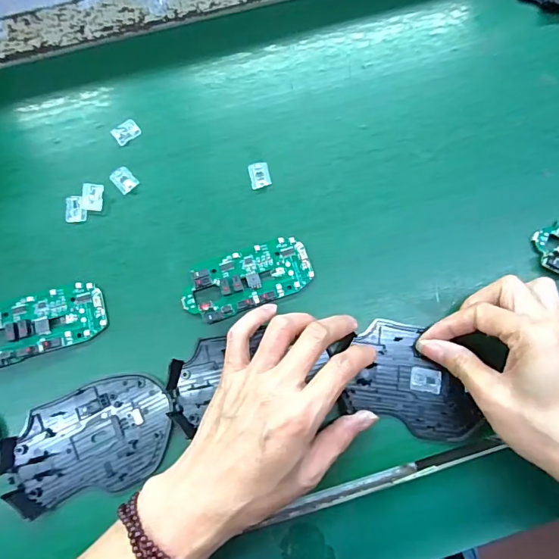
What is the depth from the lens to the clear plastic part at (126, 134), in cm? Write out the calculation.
Opposite edges: (115, 140), (137, 124)
Actual span across the line of sight ≈ 2.2 cm
Span in the image = √((137 - 115)² + (140 - 124)²) = 27 px
Focal length ≈ 430 px
Distance from the camera = focal length × actual span / span in the image = 430 × 2.2 / 27 = 35.0 cm
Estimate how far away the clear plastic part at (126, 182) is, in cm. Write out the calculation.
Opposite edges: (114, 170), (133, 191)
Actual span across the line of sight ≈ 2.3 cm
Span in the image = √((133 - 114)² + (191 - 170)²) = 28 px
Distance from the camera = focal length × actual span / span in the image = 430 × 2.3 / 28 = 35.3 cm
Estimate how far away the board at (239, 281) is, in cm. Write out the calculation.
Opposite edges: (181, 303), (309, 257)
Actual span across the line of sight ≈ 10.2 cm
Span in the image = √((309 - 181)² + (303 - 257)²) = 136 px
Distance from the camera = focal length × actual span / span in the image = 430 × 10.2 / 136 = 32.2 cm
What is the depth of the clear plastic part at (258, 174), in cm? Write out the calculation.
Opposite edges: (256, 162), (262, 188)
Actual span across the line of sight ≈ 2.2 cm
Span in the image = √((262 - 256)² + (188 - 162)²) = 27 px
Distance from the camera = focal length × actual span / span in the image = 430 × 2.2 / 27 = 35.0 cm
